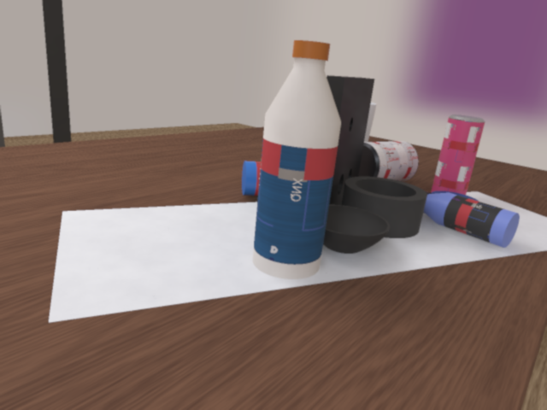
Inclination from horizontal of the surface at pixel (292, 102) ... 63°
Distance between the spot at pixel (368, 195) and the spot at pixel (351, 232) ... 4.9 centimeters
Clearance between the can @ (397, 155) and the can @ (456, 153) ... 4.0 centimeters
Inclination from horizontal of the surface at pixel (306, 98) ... 63°
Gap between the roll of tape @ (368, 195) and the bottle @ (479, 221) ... 1.1 centimeters
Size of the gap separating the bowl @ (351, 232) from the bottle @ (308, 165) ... 0.4 centimeters
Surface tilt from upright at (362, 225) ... 40°
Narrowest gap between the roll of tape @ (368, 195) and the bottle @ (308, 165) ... 10.3 centimeters
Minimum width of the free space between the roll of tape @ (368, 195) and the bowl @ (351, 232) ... 0.8 centimeters
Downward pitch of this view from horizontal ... 19°
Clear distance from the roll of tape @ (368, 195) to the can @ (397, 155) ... 9.9 centimeters
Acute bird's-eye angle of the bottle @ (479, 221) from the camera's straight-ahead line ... 43°
